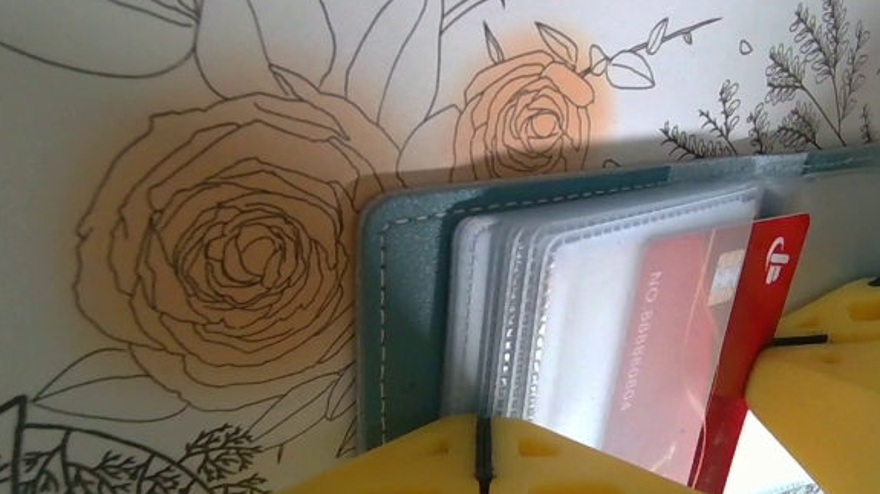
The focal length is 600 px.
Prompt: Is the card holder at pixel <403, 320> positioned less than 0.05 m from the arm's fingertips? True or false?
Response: True.

